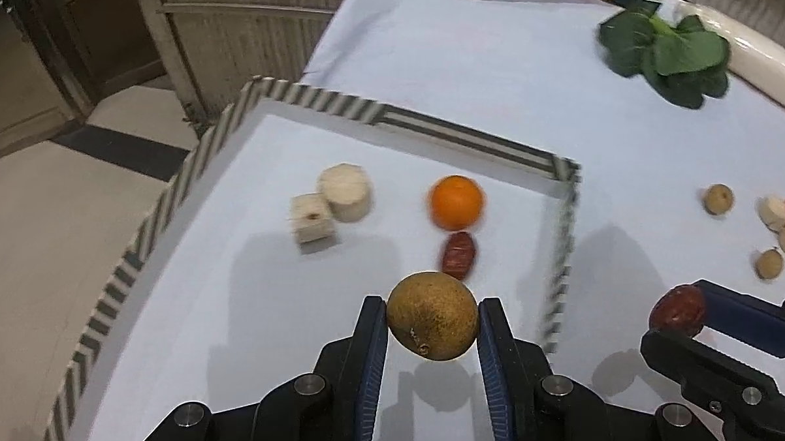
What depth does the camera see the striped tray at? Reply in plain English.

Around 24.8 centimeters.

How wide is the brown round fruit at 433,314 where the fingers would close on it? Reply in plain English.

About 2.6 centimeters across.

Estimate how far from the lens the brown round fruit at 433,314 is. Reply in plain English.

I'd say 10.8 centimeters.

